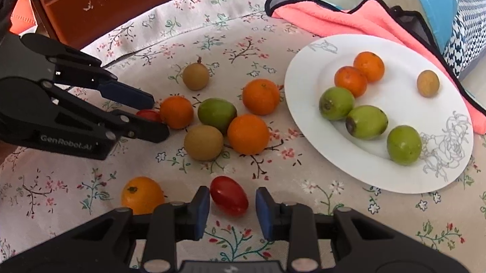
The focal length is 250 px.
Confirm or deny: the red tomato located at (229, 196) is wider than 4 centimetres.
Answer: No.
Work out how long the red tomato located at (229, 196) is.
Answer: 2.9 centimetres.
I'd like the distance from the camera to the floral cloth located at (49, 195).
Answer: 19.1 centimetres.
